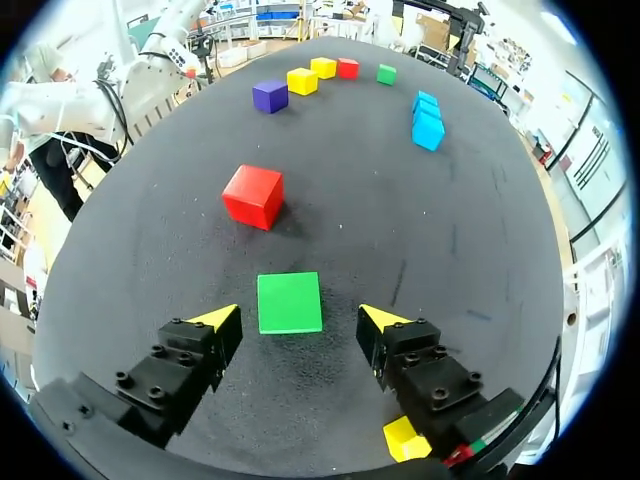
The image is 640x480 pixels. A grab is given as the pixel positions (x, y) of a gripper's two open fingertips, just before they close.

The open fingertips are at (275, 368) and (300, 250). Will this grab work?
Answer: Yes

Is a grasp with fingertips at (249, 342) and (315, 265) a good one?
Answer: Yes

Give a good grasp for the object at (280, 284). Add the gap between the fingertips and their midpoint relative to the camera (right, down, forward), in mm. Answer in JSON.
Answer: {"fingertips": [[246, 308], [336, 306]], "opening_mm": 52, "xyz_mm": [-9, 44, 116]}

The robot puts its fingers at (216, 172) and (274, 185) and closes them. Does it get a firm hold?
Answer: No

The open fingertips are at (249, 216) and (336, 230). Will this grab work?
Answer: No

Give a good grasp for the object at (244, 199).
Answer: [[226, 238], [283, 174]]

